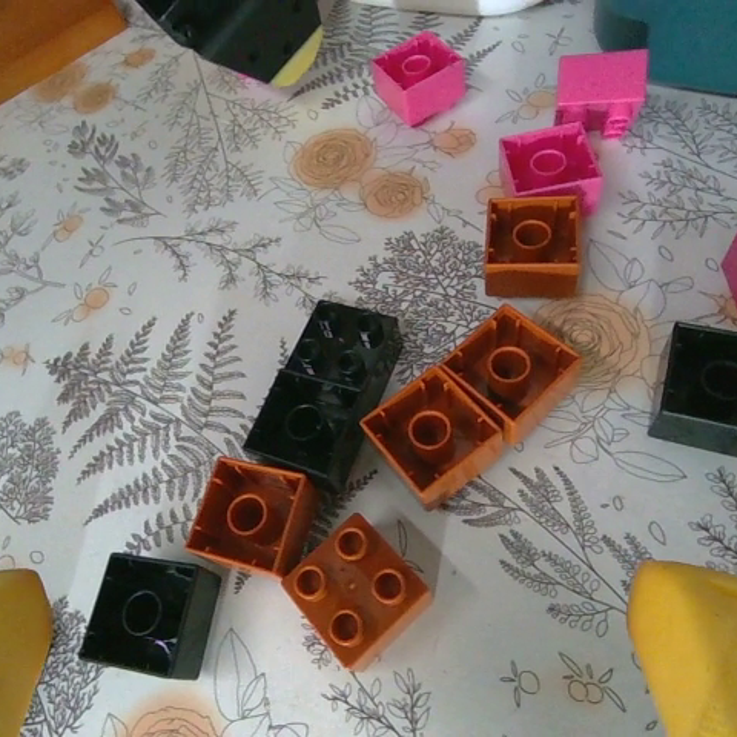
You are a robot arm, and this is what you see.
[request] Suppose something hits the black lego at (x=151, y=616) on the side next to the orange lego at (x=358, y=587). Does the black lego at (x=151, y=616) move left or right in the image?
A: right
B: left
[reply] B: left
[request] If you stuck a marker halfway between the orange lego at (x=358, y=587) and the black lego at (x=151, y=616), which side of the marker would the black lego at (x=151, y=616) be on, right or left?
A: right
B: left
[reply] B: left
